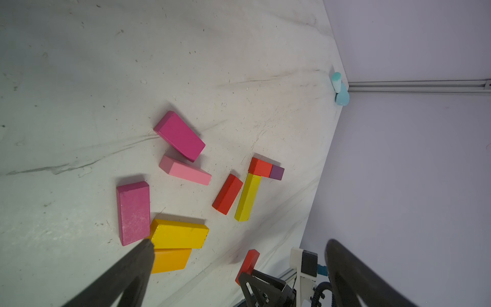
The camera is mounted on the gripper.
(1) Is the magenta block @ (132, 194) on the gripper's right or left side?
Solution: Confirmed: left.
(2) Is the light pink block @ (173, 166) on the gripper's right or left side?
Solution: Confirmed: left.
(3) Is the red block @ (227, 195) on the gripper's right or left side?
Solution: Confirmed: left.
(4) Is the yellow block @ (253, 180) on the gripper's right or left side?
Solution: Confirmed: right.
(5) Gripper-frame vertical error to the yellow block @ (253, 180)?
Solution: The gripper's vertical error to the yellow block @ (253, 180), expressed in its own frame, is 0.112 metres down.
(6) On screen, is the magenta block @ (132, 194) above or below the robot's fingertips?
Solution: In the camera image, the magenta block @ (132, 194) is above the robot's fingertips.
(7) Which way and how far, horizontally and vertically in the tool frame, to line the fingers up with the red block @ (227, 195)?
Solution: To line the gripper up with the red block @ (227, 195) in its own frame, it should move 0.023 metres to the left and 0.105 metres down.
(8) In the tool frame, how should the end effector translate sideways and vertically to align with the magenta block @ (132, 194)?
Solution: Move 0.115 metres to the left and 0.031 metres down.
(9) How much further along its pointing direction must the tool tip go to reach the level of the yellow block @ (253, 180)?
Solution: 0.214 metres.
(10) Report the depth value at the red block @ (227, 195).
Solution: Approximately 0.291 metres.
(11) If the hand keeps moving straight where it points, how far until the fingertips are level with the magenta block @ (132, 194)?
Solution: Estimated 0.080 metres.
